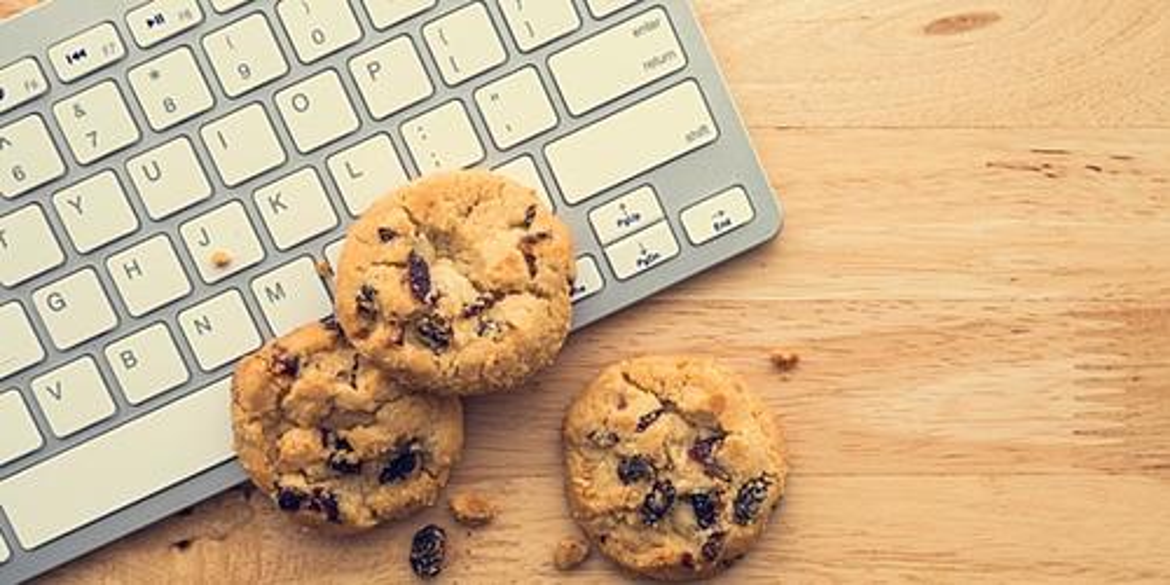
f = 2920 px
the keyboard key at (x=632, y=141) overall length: 1.5 inches
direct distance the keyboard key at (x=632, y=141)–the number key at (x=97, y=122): 5.0 inches
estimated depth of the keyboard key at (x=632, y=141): 27.5 inches
